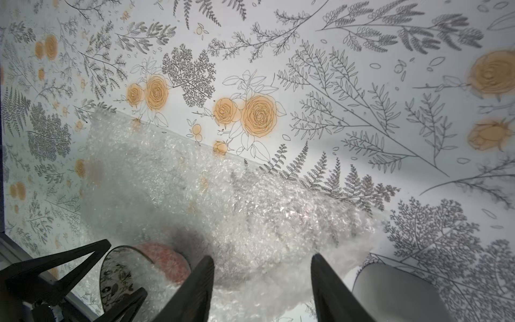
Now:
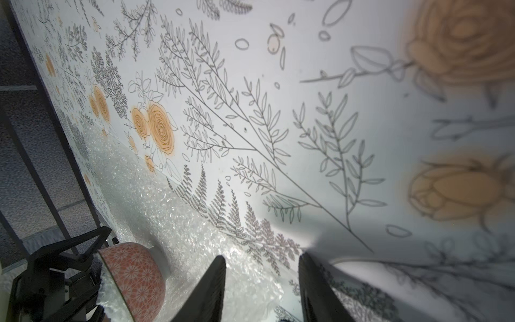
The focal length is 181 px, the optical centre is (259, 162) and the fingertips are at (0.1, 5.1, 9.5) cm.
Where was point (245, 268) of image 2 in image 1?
[335, 223]
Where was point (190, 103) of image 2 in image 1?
[312, 96]
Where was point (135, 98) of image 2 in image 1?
[231, 90]
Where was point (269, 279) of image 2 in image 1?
[361, 226]
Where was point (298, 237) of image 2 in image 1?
[396, 182]
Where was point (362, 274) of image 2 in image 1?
[441, 193]
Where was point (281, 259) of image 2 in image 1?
[377, 204]
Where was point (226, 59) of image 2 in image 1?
[360, 72]
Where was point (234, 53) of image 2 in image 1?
[368, 69]
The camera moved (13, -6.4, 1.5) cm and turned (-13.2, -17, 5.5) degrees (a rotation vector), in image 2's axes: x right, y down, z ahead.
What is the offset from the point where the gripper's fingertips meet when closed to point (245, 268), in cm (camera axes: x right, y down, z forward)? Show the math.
In image 1: (335, 223)
Lens distortion: small
With the camera's turn undone = (335, 223) rotated by (13.2, 17, -5.5) degrees = (408, 175)
Disparity in x = 408 - 245 = 163 px
Pixels from centre = 408 - 259 = 149 px
Depth = (focal length * move right - pixels from centre * move ahead) / disparity = (181 * 13 - 149 * 1.5) / 163 = (2353 - 223.5) / 163 = 2129.5 / 163 = 13.1 cm
Right of the camera ~ -1.1 cm
Down from the camera ~ 7.2 cm
From the fingertips = (right, down, depth) - fingertips = (-1.1, 7.2, 13.1) - (0.1, 5.1, 9.5) = (-1.2, 2.1, 3.6) cm
Between the fingers? no
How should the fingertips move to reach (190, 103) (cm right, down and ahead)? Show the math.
In image 1: (312, 96)
Lens distortion: small
With the camera's turn undone = (312, 96) rotated by (13.2, 17, -5.5) degrees = (380, 18)
Disparity in x = 380 - 190 = 190 px
Pixels from centre = 380 - 259 = 121 px
Depth = (focal length * move right - pixels from centre * move ahead) / disparity = (181 * 13 - 121 * 1.5) / 190 = (2353 - 181.5) / 190 = 2171.5 / 190 = 11.4 cm
Right of the camera ~ -4.4 cm
Down from the camera ~ -3.5 cm
From the fingertips = (right, down, depth) - fingertips = (-4.4, -3.5, 11.4) - (0.1, 5.1, 9.5) = (-4.5, -8.6, 1.9) cm
Between the fingers? no
